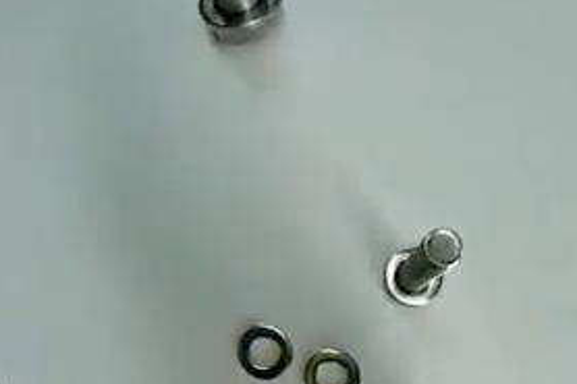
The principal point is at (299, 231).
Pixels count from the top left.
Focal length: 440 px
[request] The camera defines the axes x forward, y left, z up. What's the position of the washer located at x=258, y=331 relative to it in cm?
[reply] 15.1, 2.4, -3.7
